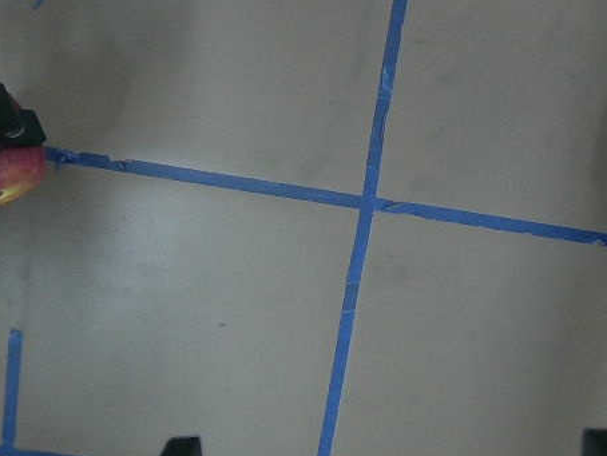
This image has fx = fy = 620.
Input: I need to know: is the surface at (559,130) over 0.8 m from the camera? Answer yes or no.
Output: no
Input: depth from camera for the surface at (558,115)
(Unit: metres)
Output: 0.438 m
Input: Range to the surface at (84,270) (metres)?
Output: 0.474 m
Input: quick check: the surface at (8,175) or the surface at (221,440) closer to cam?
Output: the surface at (8,175)
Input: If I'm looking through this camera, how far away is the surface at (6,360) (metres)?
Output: 0.489 m
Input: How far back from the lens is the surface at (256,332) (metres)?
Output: 0.477 m
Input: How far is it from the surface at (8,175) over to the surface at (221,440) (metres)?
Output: 0.252 m
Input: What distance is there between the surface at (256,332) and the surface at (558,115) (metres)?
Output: 0.275 m
